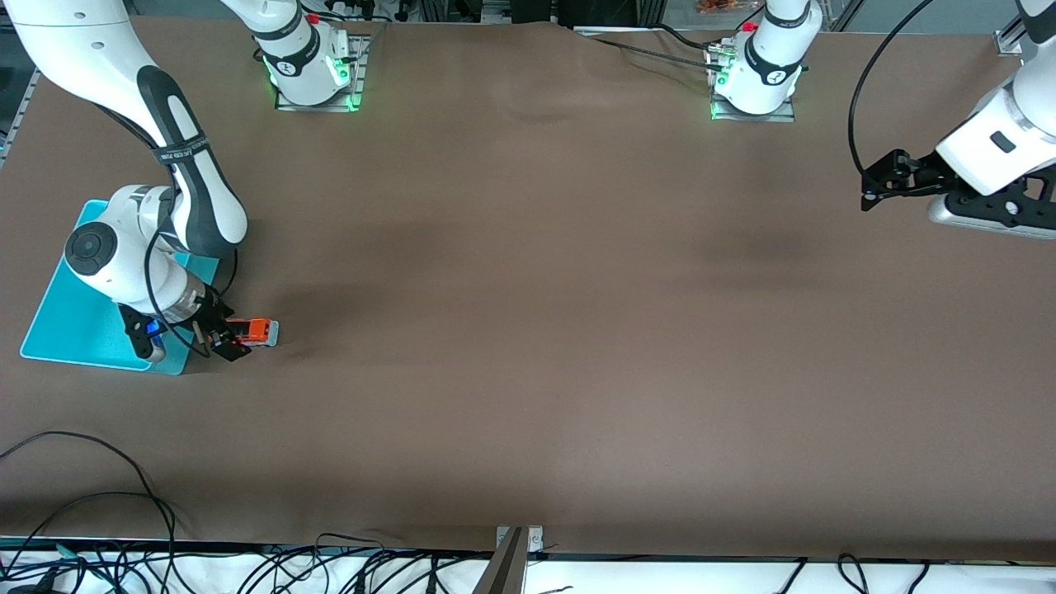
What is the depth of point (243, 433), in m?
1.019
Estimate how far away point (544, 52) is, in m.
1.283
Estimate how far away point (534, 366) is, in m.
1.061
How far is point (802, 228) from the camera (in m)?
1.154
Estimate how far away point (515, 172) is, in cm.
119.7
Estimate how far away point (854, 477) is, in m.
0.996
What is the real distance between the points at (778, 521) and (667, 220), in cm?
61.9
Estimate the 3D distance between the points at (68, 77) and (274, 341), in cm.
55.4
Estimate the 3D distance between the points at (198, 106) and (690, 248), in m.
1.175
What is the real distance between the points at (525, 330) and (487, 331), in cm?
7.5
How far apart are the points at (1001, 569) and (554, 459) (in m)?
0.819
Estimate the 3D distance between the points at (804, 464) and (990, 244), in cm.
65.4
